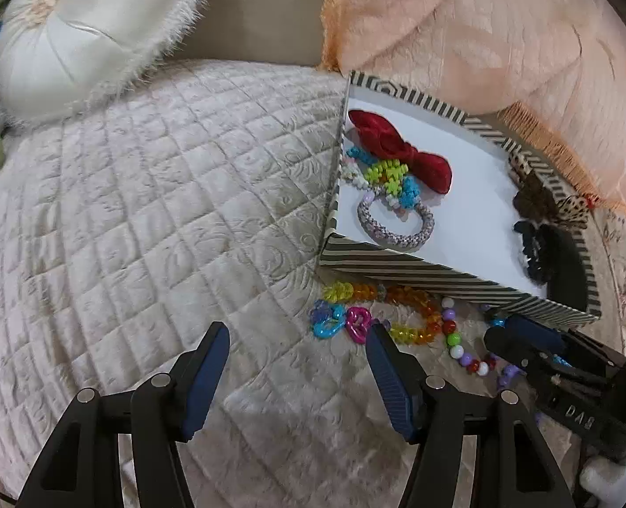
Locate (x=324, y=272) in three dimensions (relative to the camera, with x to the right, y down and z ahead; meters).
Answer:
(0.007, 0.011, 0.170)

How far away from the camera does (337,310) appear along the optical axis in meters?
0.156

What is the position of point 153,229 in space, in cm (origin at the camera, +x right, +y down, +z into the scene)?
(-10.9, -1.8, 16.3)

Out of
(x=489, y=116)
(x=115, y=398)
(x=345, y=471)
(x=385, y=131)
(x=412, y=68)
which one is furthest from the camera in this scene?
(x=489, y=116)

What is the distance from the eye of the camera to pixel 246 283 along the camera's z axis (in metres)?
0.158

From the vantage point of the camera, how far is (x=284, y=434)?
11.8cm

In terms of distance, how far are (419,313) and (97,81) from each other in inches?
15.17

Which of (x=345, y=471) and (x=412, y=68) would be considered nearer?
(x=345, y=471)

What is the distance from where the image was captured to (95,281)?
0.446 ft

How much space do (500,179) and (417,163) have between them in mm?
152

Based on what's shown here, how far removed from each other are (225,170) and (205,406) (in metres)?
0.172

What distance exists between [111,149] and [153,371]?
0.674ft

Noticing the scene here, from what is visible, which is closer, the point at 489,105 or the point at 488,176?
the point at 488,176

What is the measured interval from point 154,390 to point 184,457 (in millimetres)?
77

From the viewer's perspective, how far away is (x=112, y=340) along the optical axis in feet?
0.402

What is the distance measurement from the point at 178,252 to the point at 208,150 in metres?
0.098

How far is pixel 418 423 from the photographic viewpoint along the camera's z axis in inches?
2.49

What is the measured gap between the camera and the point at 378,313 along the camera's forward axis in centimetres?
16.3

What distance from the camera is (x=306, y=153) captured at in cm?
21.8

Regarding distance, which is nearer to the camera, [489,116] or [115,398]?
[115,398]

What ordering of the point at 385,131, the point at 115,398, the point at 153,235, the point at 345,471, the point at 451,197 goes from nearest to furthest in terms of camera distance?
the point at 115,398 → the point at 345,471 → the point at 153,235 → the point at 385,131 → the point at 451,197

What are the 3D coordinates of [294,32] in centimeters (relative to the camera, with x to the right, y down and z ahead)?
(-2.1, -32.2, 29.7)

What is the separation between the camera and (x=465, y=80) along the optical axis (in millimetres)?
276
